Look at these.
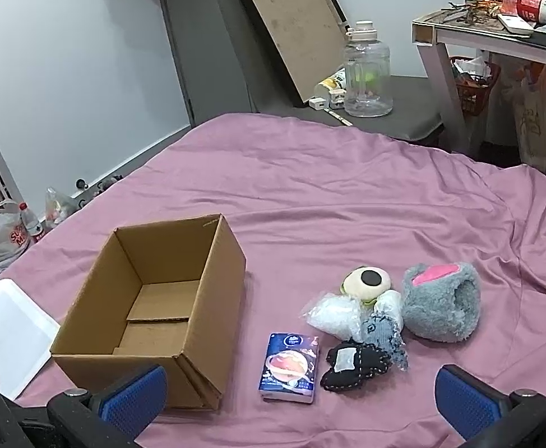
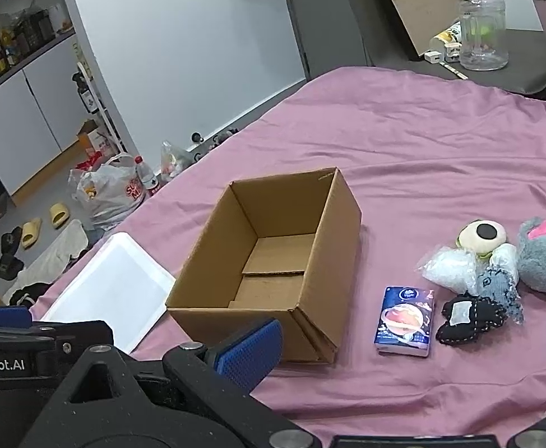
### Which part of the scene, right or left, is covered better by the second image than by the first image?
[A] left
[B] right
[A]

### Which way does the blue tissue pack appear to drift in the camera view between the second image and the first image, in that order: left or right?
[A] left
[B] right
[A]

